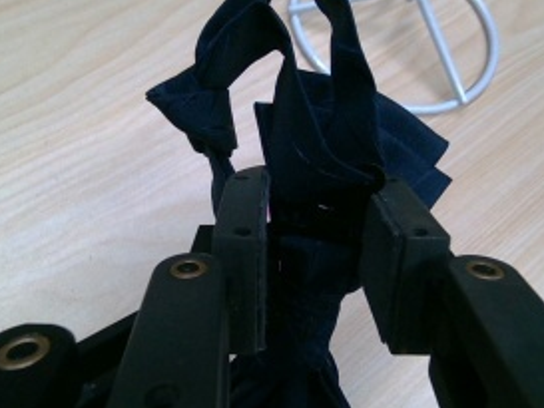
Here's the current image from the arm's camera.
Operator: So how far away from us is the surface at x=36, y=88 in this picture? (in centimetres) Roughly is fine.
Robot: 22 centimetres
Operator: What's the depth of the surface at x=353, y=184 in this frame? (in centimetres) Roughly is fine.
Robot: 10 centimetres
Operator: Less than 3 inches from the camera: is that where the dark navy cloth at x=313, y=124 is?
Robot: no
